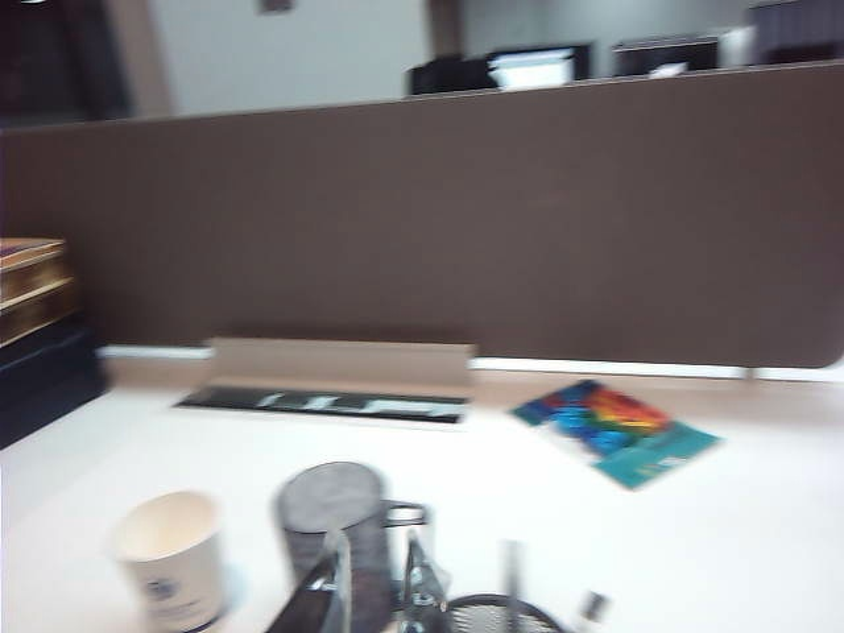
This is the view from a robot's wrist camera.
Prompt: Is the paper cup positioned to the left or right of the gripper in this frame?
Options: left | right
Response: left

